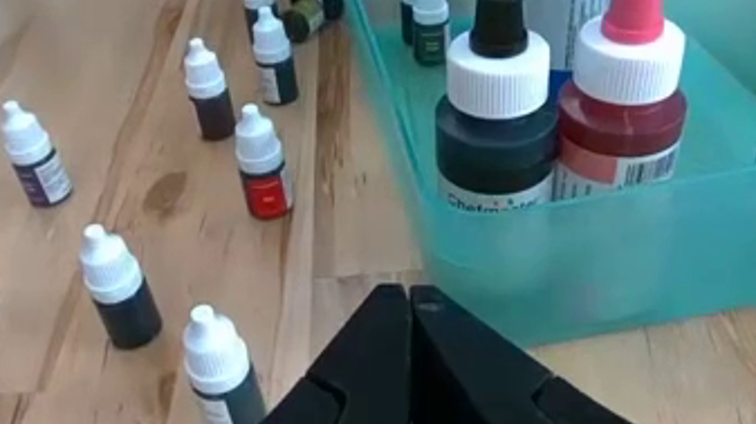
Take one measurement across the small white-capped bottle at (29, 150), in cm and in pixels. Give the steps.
True size ≈ 4.7 cm
Opposite edges: (5, 102), (55, 202)
Size in pixels = √((55 - 5)² + (202 - 102)²) = 112 px
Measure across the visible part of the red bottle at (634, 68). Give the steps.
True size ≈ 2.6 cm
Opposite edges: (576, 67), (679, 70)
Size in pixels = √((679 - 576)² + (70 - 67)²) = 103 px
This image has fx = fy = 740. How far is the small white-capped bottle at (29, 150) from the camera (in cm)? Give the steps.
Depth = focal length × true size / size in pixels = 740 × 4.7 / 112 = 31.1 cm
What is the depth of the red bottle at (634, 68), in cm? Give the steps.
Depth = focal length × true size / size in pixels = 740 × 2.6 / 103 = 18.7 cm
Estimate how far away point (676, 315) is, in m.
0.233
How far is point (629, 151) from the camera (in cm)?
20.3
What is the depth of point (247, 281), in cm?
27.2
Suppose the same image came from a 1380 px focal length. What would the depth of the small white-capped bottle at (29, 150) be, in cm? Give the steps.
Depth = focal length × true size / size in pixels = 1380 × 4.7 / 112 = 57.9 cm
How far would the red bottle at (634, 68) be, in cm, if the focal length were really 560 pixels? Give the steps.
Depth = focal length × true size / size in pixels = 560 × 2.6 / 103 = 14.1 cm
